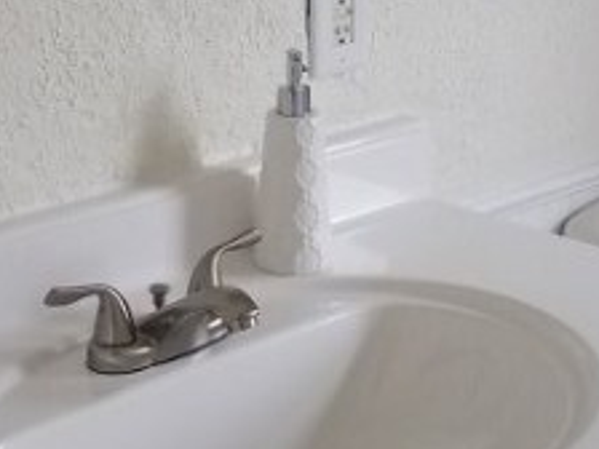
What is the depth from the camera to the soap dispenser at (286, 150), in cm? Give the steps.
Opposite edges: (296, 50), (290, 277)
True size parallel to the image plane ≈ 22.1 cm
Size in pixels = √((296 − 290)² + (277 − 50)²) = 227 px
Focal length ≈ 1540 px
Depth = focal length × true size / size in pixels = 1540 × 22.1 / 227 = 149.9 cm
